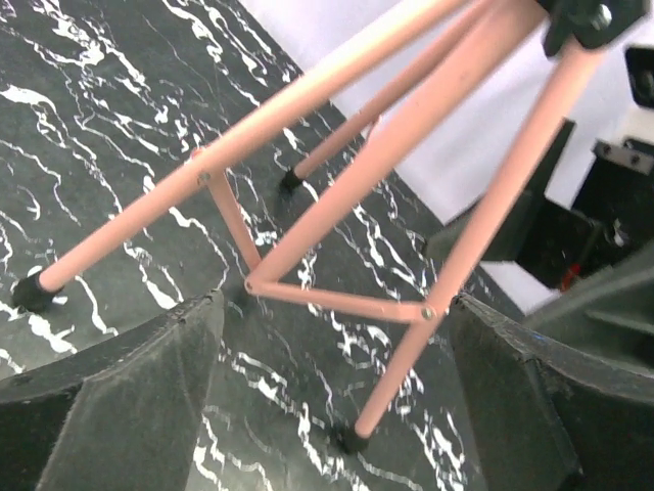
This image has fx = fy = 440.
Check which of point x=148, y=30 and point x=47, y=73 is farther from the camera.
point x=148, y=30
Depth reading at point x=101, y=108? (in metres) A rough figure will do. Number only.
0.37
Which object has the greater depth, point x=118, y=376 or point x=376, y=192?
point x=376, y=192
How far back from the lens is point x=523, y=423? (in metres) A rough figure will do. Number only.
0.09
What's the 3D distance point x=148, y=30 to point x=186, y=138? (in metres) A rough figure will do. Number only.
0.14
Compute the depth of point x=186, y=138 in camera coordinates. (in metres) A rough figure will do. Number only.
0.41
